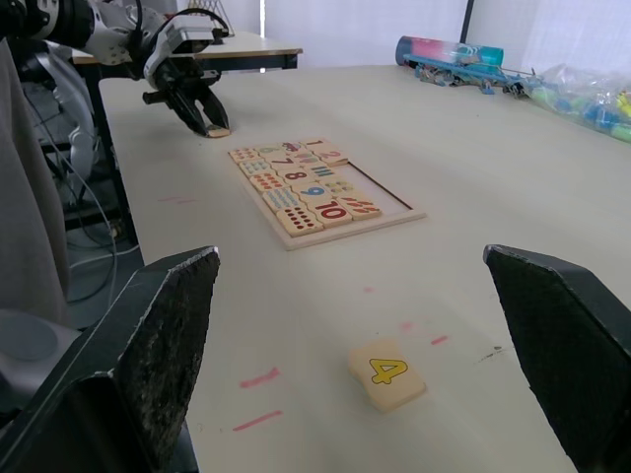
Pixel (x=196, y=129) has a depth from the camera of 46.9 centimeters.
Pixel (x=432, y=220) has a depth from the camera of 32.4 centimeters.
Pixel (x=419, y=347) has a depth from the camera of 20.9 centimeters.
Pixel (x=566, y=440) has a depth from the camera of 7.1 centimeters.
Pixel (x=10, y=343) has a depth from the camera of 34.6 centimeters.
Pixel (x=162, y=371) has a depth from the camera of 6.7 centimeters.
